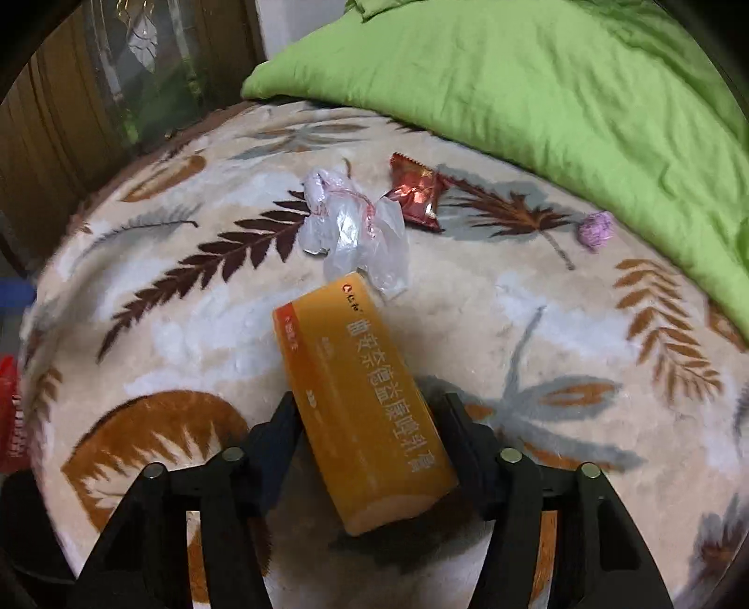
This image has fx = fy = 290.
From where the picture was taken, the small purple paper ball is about 162 millimeters away.
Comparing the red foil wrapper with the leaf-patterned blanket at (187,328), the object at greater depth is the red foil wrapper.
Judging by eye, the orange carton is 103 millimeters from the camera.
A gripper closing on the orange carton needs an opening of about 45 millimeters.
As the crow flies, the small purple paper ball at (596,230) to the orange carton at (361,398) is 213 millimeters.
